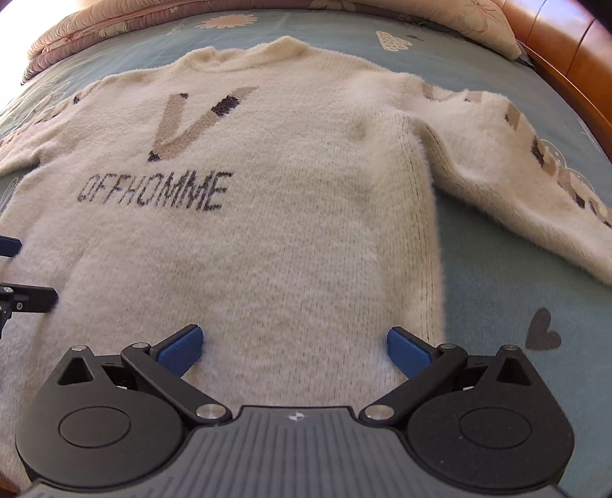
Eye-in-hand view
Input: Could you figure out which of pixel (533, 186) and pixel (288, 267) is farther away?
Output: Pixel (533, 186).
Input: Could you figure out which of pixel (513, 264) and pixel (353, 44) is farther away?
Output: Pixel (353, 44).
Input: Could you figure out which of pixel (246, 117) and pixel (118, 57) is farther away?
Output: Pixel (118, 57).
